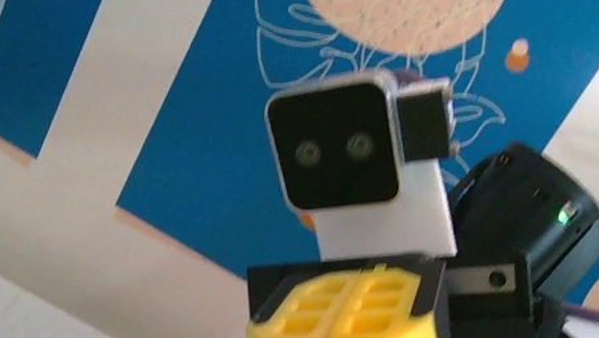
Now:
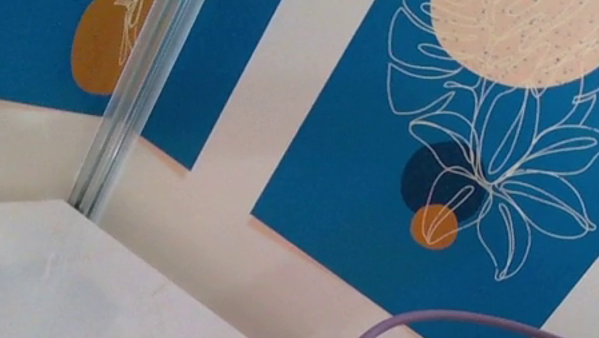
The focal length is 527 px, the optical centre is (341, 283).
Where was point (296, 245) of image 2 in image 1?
[173, 237]
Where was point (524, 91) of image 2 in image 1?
[406, 58]
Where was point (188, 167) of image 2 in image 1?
[33, 154]
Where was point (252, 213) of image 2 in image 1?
[118, 204]
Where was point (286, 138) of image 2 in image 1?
[147, 117]
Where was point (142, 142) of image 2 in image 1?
out of view
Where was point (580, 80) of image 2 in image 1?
[463, 46]
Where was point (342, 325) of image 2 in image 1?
[233, 320]
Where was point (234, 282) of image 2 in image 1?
[105, 284]
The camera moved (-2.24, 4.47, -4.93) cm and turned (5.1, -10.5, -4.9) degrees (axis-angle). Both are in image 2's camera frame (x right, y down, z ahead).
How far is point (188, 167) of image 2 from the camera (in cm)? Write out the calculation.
In image 1: (33, 154)
Lens distortion: small
With the camera's turn undone = (33, 154) rotated by (-5.1, 10.5, 4.9) degrees = (164, 192)
Shift in y = 192 − 167 = 25 px
Pixels from centre = 192 − 283 = -91 px
Depth = (focal length × move down − pixels from centre × move ahead) ÷ shift = (527 × 4.47 − (-91) × (-4.93)) ÷ 25 = (2355.69 − 448.63) ÷ 25 = 1907.06 ÷ 25 = 76.3 cm
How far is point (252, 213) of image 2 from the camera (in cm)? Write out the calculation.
In image 1: (118, 204)
Lens distortion: small
With the camera's turn undone = (118, 204) rotated by (-5.1, 10.5, 4.9) degrees = (231, 241)
Shift in y = 241 − 213 = 28 px
Pixels from centre = 241 − 283 = -42 px
Depth = (focal length × move down − pixels from centre × move ahead) ÷ shift = (527 × 4.47 − (-42) × (-4.93)) ÷ 28 = (2355.69 − 207.06) ÷ 28 = 2148.63 ÷ 28 = 76.7 cm
